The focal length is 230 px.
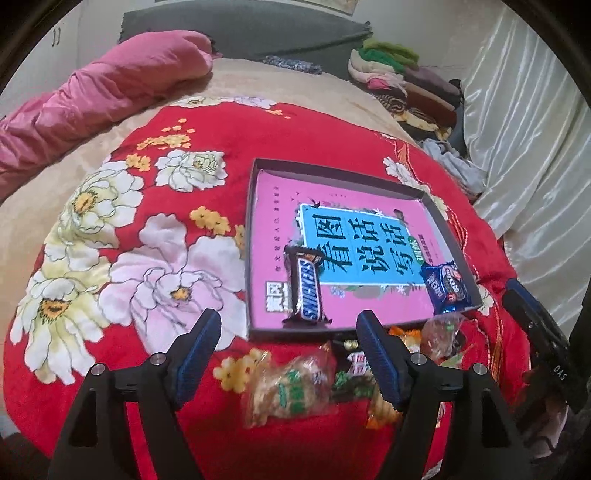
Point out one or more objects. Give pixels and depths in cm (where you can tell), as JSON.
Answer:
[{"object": "pink quilt", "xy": [92, 96]}, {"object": "white curtain", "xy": [535, 147]}, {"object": "shallow dark tray", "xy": [332, 172], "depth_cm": 31.6}, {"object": "blue Oreo pack", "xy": [446, 283], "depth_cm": 23.4}]

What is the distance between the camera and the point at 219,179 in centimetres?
27.6

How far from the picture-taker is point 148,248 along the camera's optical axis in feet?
0.671

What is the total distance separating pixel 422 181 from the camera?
1.502 ft

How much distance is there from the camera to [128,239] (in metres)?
0.195

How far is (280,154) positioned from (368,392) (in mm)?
358

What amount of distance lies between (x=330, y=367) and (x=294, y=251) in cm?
11.2

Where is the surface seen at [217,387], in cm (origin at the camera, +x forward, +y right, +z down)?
(14.2, -5.5, 10.1)

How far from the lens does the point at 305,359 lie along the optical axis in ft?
0.516

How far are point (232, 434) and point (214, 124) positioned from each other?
46.6cm

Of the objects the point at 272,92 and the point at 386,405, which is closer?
the point at 386,405

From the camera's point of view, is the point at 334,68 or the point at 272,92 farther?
the point at 334,68

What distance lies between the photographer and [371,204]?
325mm

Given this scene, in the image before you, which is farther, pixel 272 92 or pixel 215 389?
pixel 272 92

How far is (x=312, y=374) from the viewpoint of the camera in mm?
146

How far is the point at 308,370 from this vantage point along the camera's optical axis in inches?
5.80

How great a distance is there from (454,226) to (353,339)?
1.087 feet

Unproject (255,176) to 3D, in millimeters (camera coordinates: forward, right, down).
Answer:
(278, -46, -98)
